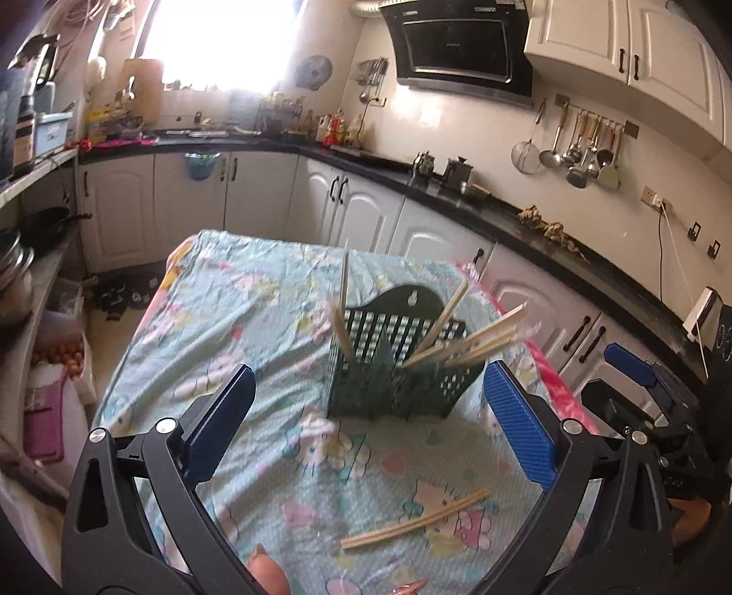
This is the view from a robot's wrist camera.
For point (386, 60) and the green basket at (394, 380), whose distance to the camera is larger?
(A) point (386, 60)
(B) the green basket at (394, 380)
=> A
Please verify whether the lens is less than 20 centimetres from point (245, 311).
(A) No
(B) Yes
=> A
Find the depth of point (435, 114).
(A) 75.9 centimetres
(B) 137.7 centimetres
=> B
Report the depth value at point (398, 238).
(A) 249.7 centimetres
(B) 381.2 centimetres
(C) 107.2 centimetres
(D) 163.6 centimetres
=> C
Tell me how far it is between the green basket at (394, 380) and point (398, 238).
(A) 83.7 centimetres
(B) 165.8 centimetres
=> A
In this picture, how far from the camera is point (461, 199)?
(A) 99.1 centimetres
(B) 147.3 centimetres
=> A
